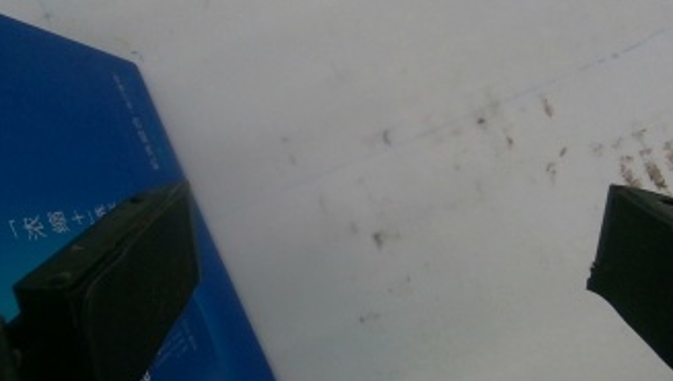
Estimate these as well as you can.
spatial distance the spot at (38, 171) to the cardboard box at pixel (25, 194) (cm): 1.0
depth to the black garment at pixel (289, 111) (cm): not found
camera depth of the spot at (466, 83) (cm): 21.3
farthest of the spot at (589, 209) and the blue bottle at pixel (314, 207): not in this picture
